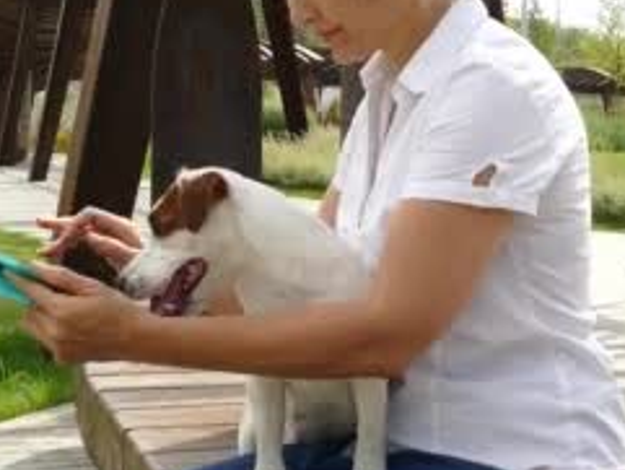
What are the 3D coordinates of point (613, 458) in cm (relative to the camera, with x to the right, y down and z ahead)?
(40, 30, 217)

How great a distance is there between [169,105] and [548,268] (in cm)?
469

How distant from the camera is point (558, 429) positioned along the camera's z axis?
2132mm

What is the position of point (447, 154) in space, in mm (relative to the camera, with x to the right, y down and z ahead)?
(168, -100, 2033)

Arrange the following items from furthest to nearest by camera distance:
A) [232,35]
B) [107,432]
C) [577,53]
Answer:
1. [577,53]
2. [232,35]
3. [107,432]

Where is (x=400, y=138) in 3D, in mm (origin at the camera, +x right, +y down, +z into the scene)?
(122, -132, 2249)

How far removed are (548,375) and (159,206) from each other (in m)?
0.59

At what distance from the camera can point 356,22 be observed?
2.23m

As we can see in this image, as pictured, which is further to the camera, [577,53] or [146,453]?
[577,53]

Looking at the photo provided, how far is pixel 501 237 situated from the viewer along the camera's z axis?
206 centimetres

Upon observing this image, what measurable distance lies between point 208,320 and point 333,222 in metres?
0.71

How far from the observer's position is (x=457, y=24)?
221 centimetres

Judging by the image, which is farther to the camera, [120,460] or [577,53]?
[577,53]

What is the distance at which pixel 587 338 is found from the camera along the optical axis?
219cm

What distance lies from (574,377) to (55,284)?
0.68 meters

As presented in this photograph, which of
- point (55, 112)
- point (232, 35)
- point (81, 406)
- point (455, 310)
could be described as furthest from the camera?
point (55, 112)

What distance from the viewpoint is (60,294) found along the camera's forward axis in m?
1.99

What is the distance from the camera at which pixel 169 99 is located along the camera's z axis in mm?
6706

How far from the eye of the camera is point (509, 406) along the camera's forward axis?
2130 mm

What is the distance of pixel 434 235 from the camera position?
201cm

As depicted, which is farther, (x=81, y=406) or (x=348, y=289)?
(x=81, y=406)

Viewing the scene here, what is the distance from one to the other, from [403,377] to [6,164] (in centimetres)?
2570

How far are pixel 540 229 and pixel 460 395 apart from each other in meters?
0.24
